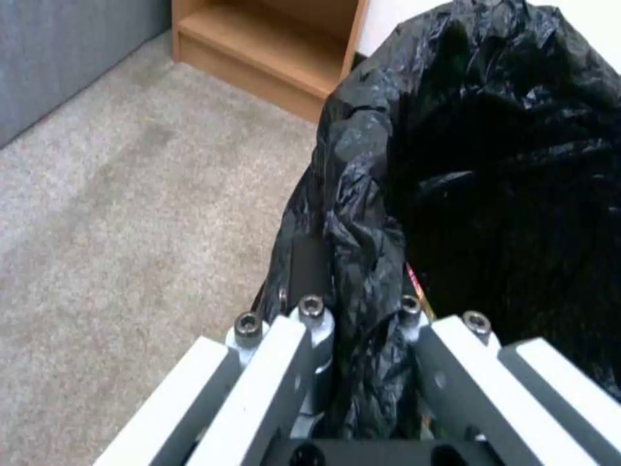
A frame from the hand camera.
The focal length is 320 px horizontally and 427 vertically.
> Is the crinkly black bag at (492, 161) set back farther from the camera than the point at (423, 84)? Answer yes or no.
Yes.
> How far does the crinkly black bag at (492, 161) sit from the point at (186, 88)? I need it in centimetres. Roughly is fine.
64 cm.
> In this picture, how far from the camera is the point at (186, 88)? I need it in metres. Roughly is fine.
0.68 m.
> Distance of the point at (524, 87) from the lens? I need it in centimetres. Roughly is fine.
17 cm.
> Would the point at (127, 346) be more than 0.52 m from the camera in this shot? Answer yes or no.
No.
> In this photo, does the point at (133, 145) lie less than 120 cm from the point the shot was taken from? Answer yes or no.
Yes.
